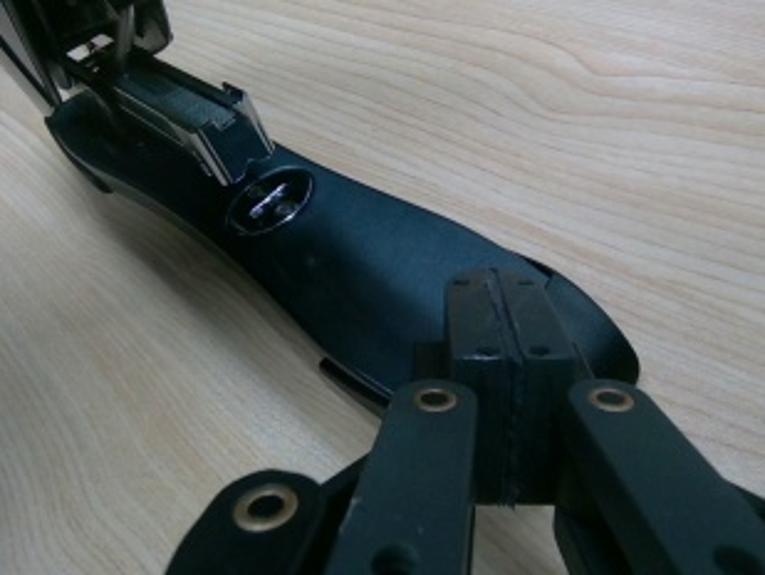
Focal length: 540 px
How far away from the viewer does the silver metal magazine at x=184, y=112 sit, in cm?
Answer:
14.1
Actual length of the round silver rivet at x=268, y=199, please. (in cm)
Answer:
2.6
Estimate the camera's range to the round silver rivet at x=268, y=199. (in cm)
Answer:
15.5
